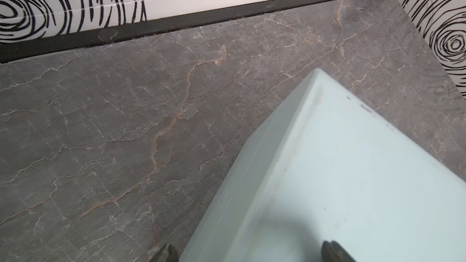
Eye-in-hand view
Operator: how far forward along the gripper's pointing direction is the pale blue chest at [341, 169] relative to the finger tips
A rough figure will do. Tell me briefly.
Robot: Estimated 3 centimeters.
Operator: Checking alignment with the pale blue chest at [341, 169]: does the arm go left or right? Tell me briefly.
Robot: right
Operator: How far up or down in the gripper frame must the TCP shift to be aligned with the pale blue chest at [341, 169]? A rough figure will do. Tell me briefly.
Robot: Target offset 2 centimeters up.
